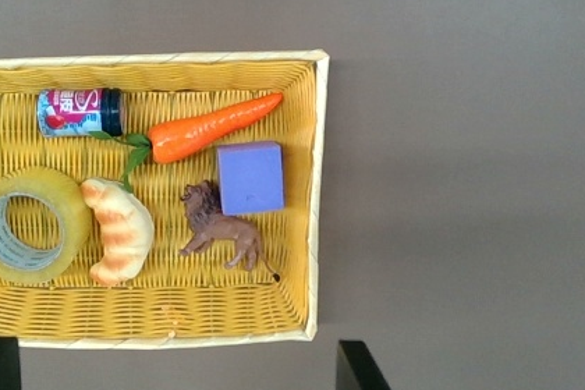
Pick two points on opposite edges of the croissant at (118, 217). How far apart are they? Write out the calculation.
Physical size: about 10.0 cm
Edge pixels: (115, 183), (124, 280)
Apparent size = sqrt((124 - 115)^2 + (280 - 183)^2) = 97 px
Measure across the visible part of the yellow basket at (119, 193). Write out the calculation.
Physical size: about 28.4 cm
Edge pixels: (115, 57), (125, 347)
Apparent size = sqrt((125 - 115)^2 + (347 - 57)^2) = 290 px
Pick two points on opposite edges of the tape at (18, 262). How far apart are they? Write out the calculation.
Physical size: about 10.9 cm
Edge pixels: (7, 178), (54, 277)
Apparent size = sqrt((54 - 7)^2 + (277 - 178)^2) = 110 px
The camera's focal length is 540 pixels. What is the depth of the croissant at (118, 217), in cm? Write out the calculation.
Depth = focal length * physical size / apparent size = 540 * 10.0 / 97 = 55.7 cm
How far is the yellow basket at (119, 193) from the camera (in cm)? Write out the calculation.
Depth = focal length * physical size / apparent size = 540 * 28.4 / 290 = 52.9 cm
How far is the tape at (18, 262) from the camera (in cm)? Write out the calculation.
Depth = focal length * physical size / apparent size = 540 * 10.9 / 110 = 53.5 cm
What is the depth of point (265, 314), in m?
0.560
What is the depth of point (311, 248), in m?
0.523
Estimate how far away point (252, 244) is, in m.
0.570
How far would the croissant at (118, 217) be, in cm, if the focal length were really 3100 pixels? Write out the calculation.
Depth = focal length * physical size / apparent size = 3100 * 10.0 / 97 = 319.6 cm
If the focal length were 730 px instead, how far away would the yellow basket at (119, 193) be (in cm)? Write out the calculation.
Depth = focal length * physical size / apparent size = 730 * 28.4 / 290 = 71.5 cm
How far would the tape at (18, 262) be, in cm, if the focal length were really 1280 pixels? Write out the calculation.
Depth = focal length * physical size / apparent size = 1280 * 10.9 / 110 = 126.8 cm
